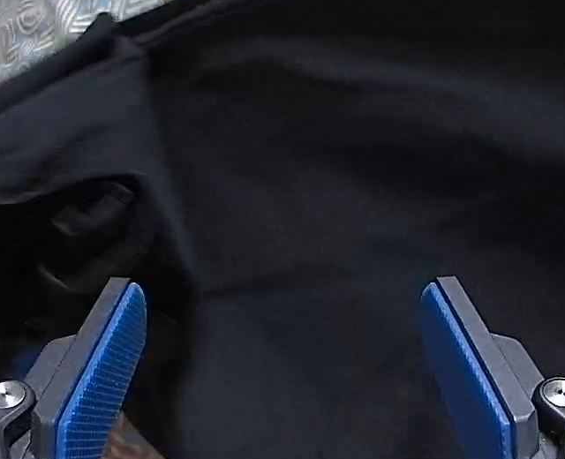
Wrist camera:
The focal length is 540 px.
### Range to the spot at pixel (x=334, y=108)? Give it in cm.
16.9 centimetres.

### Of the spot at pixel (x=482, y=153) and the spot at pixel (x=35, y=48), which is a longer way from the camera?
The spot at pixel (x=35, y=48).

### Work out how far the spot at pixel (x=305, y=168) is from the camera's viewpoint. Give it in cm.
17.4 centimetres.

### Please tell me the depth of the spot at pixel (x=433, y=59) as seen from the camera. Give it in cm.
15.0 centimetres.

